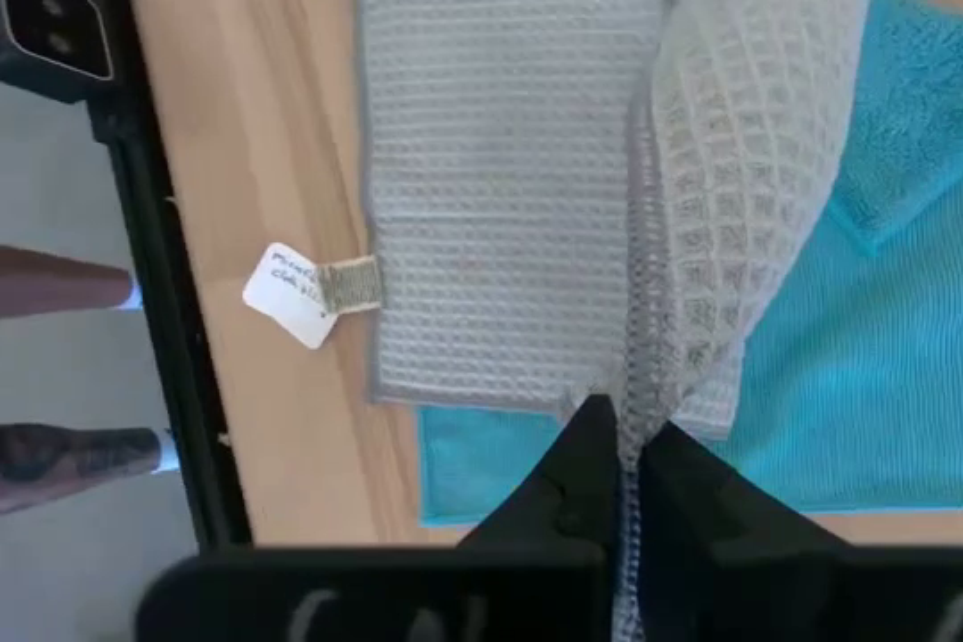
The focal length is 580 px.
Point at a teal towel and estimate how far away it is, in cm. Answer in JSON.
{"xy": [933, 391], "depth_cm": 23.6}
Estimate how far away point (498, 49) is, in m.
0.266
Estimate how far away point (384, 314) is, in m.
0.278
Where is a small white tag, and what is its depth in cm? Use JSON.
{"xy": [282, 293], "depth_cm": 28.8}
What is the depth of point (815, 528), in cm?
6.0
